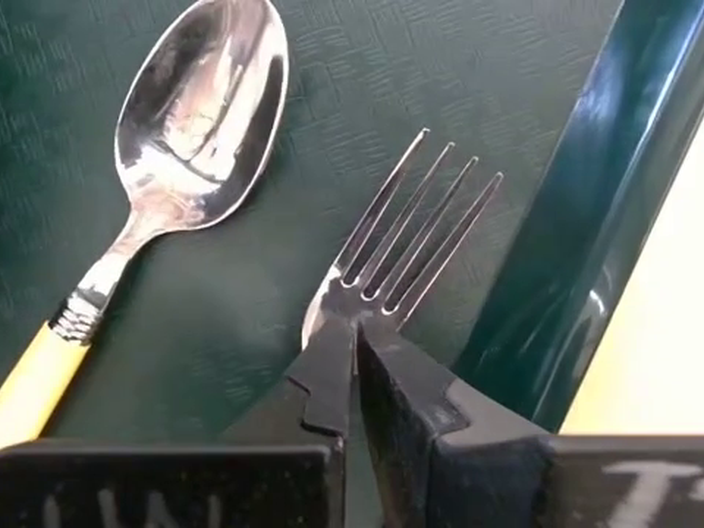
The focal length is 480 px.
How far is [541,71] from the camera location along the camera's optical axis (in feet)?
0.460

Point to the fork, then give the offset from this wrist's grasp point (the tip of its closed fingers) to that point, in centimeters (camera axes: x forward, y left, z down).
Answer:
(351, 304), offset (2.4, 0.3, -0.7)

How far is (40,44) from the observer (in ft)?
0.452

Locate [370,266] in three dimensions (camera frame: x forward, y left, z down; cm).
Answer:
(13.5, -0.5, 0.1)

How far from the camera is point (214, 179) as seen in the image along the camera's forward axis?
128mm

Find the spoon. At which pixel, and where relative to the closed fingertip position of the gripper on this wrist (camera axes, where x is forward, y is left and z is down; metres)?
(195, 125), offset (0.016, 0.045, -0.056)

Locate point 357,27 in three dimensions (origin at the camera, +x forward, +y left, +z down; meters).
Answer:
(0.140, -0.001, -0.069)

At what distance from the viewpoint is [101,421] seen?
5.23 inches

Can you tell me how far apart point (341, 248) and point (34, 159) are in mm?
95

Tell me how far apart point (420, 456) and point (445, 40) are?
118 mm

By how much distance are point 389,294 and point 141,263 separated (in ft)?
0.235

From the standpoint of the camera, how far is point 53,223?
0.442 ft

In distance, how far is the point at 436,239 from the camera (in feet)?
0.451

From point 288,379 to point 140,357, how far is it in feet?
0.258

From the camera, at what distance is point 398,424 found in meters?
0.076

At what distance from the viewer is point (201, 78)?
0.406 ft
